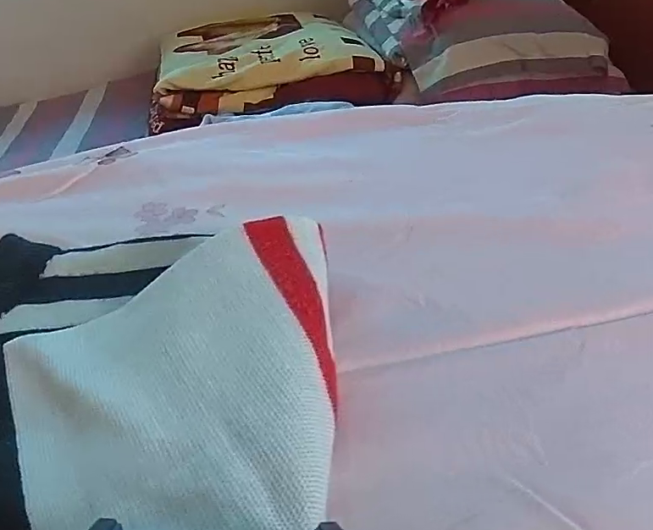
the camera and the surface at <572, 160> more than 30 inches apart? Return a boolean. false
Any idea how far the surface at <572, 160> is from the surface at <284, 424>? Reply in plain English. A straight line from the surface at <572, 160> to the surface at <284, 424> would be 12.1 inches long.
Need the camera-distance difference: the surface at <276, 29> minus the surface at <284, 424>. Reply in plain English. Subtracting the depth of the surface at <284, 424> from that of the surface at <276, 29> gives 50.7 inches.
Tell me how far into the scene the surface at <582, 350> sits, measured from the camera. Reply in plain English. The surface at <582, 350> lies at roughly 10.2 inches from the camera.
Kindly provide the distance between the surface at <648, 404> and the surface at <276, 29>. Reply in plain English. distance from the surface at <648, 404> to the surface at <276, 29> is roughly 56.5 inches
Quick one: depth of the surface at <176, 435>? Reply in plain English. The distance between the lens and the surface at <176, 435> is 8.1 inches.
